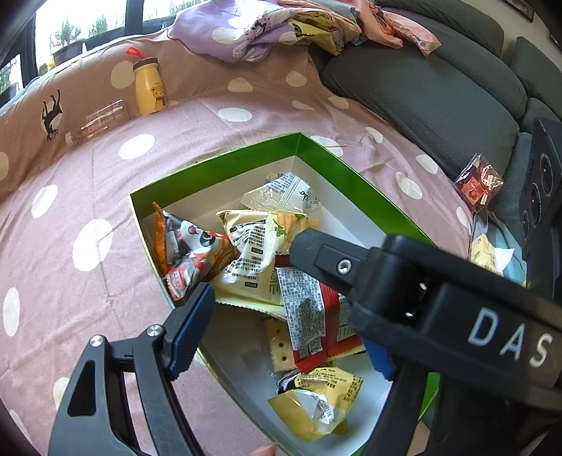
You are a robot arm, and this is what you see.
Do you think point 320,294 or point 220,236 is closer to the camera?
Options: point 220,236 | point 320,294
point 320,294
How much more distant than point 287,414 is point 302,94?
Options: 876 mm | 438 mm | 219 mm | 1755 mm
438 mm
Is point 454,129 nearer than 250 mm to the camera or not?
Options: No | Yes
No
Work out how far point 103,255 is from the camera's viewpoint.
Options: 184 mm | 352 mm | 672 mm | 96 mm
184 mm
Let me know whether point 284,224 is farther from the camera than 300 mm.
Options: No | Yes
No
